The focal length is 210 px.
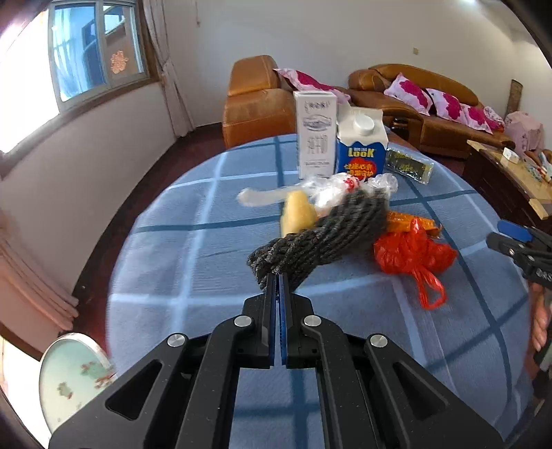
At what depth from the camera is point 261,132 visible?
3.216ft

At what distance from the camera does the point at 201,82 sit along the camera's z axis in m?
1.88

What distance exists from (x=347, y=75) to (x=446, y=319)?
265.0cm

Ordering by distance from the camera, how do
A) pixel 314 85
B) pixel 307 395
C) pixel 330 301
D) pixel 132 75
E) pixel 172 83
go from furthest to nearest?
pixel 172 83 → pixel 132 75 → pixel 314 85 → pixel 330 301 → pixel 307 395

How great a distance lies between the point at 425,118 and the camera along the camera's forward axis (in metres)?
1.37

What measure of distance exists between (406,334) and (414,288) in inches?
1.98

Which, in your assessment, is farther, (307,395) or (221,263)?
(221,263)

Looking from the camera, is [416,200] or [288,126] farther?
[288,126]

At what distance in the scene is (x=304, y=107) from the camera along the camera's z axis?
24.5cm

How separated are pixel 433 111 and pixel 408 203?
2.29m

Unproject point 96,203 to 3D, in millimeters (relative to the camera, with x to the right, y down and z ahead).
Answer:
(-1180, -151, 1015)

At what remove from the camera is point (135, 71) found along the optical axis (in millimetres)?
1286

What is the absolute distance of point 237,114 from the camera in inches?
37.33

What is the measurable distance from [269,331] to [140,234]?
256 millimetres

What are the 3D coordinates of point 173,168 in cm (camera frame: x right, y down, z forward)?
(-99.6, -56.3, 183.6)

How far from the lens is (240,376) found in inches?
5.34

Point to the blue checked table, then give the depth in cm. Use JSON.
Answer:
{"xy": [193, 249], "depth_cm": 23.4}

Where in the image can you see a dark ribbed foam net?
[328,235]

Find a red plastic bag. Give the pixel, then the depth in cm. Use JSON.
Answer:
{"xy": [411, 252], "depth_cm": 16.0}

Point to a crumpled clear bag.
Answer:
(331,187)

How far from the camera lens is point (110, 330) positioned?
0.15 metres

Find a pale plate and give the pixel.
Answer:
(69,373)
